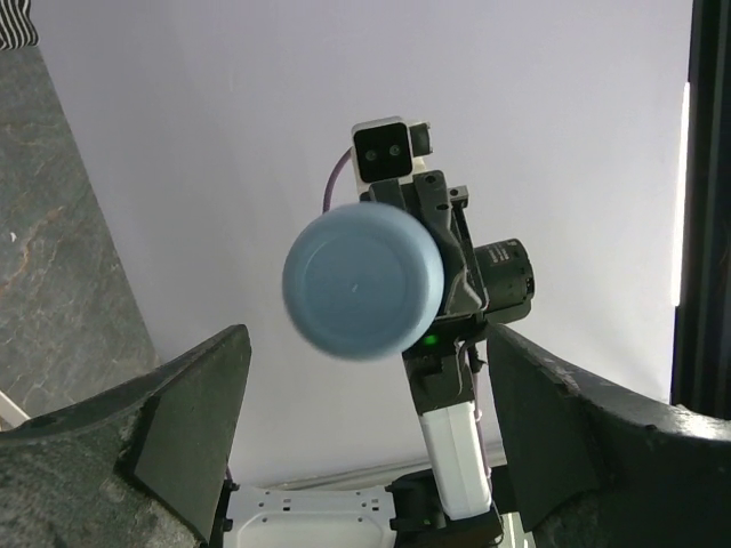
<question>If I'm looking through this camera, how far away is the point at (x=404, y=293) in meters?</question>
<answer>around 0.155 metres</answer>
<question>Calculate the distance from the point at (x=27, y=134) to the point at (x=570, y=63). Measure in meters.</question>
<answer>around 0.742 metres</answer>
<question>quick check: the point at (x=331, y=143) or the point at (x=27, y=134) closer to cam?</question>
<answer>the point at (x=27, y=134)</answer>
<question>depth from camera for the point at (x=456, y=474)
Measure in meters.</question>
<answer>around 0.473 metres</answer>
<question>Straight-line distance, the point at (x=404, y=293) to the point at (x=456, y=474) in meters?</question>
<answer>around 0.388 metres</answer>
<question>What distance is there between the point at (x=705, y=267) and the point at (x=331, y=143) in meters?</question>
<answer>around 2.247 metres</answer>
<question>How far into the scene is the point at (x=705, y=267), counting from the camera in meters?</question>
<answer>around 2.157 metres</answer>
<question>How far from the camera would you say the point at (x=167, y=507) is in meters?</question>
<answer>around 0.087 metres</answer>
